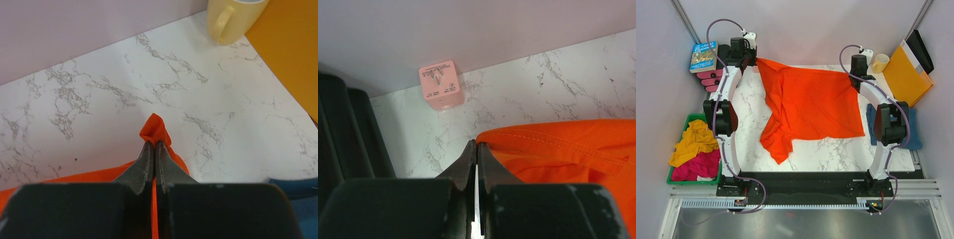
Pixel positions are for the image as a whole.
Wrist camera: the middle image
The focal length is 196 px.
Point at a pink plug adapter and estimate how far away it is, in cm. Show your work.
Location: (441, 84)
Endpoints: (435, 64), (447, 108)
Apparent size = √((447 − 435)² + (108 − 64)²) = 46 px
True size ≈ 8.0 cm
Distance = focal length × true size / apparent size = 196 × 8.0 / 46 = 34.1 cm
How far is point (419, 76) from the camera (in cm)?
31.7
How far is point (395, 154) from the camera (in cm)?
35.3
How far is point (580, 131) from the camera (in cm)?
18.4
